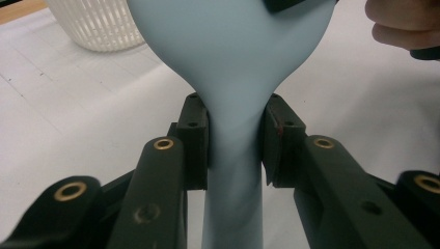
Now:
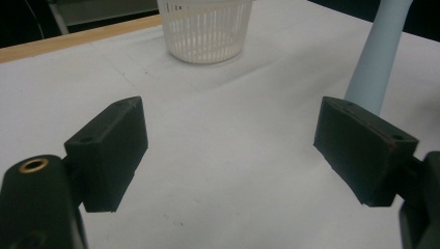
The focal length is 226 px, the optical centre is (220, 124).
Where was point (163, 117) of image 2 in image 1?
[59, 136]
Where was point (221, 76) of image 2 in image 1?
[140, 64]
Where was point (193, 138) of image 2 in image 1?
[96, 160]
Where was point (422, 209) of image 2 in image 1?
on the gripper
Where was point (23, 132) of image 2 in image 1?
out of view
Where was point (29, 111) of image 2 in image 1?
out of view
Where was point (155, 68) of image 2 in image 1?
[54, 66]
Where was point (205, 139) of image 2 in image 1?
[113, 158]
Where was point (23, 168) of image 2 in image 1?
on the gripper
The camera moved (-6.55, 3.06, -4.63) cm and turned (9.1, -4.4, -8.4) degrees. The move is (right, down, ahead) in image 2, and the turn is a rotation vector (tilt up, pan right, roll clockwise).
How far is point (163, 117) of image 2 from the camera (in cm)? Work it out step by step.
Match in image 1: (59, 136)
Lens distortion: small
Corrected for the turn = (59, 136) rotated by (-9.1, 4.4, 8.4) degrees = (79, 149)
Shift in x = 79 - 163 = -84 px
Pixels from centre = 79 - 220 = -141 px
Depth = (focal length × move right - pixels from centre × move ahead) / shift = (226 × (-6.55) - (-141) × (-4.63)) / (-84) = (-1480.3 - 652.83) / (-84) = -2133.13 / (-84) = 25.4 cm
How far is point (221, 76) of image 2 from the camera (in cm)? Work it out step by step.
Match in image 1: (140, 64)
Lens distortion: small
Corrected for the turn = (140, 64) rotated by (-9.1, 4.4, 8.4) degrees = (168, 93)
Shift in x = 168 - 221 = -53 px
Pixels from centre = 168 - 220 = -52 px
Depth = (focal length × move right - pixels from centre × move ahead) / shift = (226 × (-6.55) - (-52) × (-4.63)) / (-53) = (-1480.3 - 240.76) / (-53) = -1721.06 / (-53) = 32.5 cm
